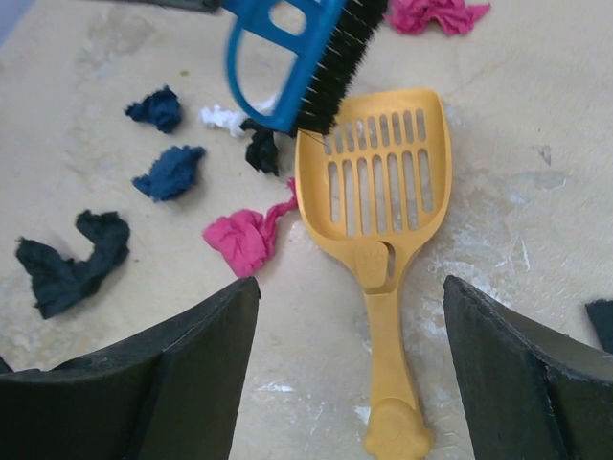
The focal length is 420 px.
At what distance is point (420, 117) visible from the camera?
283 millimetres

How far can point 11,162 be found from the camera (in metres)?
0.437

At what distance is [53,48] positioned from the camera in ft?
1.534

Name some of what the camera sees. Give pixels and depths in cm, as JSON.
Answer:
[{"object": "yellow dustpan", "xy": [380, 206], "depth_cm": 29.3}, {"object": "black wad", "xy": [67, 264], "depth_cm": 35.9}, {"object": "pink wad", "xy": [242, 240], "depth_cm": 30.7}, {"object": "dustpan handle", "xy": [390, 383], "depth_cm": 24.1}]

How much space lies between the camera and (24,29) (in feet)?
1.621

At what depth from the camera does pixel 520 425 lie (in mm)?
76

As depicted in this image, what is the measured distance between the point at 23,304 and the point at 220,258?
7.47 inches

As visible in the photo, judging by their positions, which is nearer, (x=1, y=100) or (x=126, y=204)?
(x=126, y=204)

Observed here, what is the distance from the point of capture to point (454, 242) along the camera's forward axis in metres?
0.267

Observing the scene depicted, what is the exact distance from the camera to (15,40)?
0.492 meters

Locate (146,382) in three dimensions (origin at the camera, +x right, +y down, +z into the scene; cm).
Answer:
(-2.7, 2.6, 7.4)

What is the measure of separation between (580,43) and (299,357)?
0.295m

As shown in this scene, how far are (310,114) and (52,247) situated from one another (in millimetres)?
260

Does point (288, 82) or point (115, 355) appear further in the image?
point (288, 82)

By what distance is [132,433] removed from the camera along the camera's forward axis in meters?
0.069

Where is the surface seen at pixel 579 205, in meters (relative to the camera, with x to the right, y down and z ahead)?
(0.174, -0.016, 0.246)

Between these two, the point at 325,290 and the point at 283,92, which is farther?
the point at 325,290

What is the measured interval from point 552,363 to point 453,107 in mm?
259
